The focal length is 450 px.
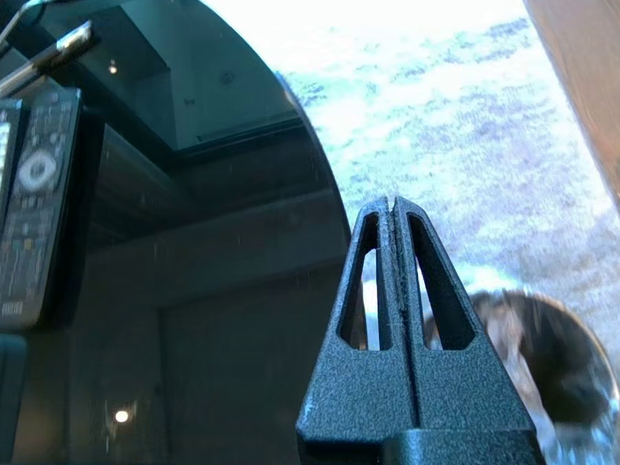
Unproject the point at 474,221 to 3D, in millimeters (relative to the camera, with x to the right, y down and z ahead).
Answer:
(276, -18, 738)

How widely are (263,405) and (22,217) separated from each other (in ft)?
0.813

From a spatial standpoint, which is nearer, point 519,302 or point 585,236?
point 519,302

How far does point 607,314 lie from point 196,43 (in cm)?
66.9

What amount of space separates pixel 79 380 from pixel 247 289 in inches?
5.52

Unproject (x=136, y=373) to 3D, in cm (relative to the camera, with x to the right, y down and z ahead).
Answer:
(-12.4, 10.3, 33.6)

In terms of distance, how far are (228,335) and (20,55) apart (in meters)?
0.364

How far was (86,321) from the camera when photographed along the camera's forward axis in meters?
0.360

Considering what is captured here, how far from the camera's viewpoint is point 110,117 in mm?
421

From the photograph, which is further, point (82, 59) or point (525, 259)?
point (525, 259)

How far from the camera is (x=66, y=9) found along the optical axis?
47.4 centimetres

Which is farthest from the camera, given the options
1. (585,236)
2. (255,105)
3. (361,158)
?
(361,158)

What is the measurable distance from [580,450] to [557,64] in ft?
2.323

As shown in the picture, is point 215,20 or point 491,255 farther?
point 491,255

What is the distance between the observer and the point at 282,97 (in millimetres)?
384

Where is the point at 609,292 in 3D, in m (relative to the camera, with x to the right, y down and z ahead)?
(0.463, 0.094, 0.653)

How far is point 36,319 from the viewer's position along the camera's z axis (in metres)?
0.346

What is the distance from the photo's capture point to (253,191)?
36.3cm

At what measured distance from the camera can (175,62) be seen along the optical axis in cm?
42.3

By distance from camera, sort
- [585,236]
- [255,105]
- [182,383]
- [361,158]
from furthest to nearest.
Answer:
[361,158] → [585,236] → [255,105] → [182,383]

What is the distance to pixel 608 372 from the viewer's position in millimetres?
356

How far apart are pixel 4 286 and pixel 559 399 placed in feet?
1.677

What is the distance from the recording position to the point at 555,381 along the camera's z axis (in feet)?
1.453
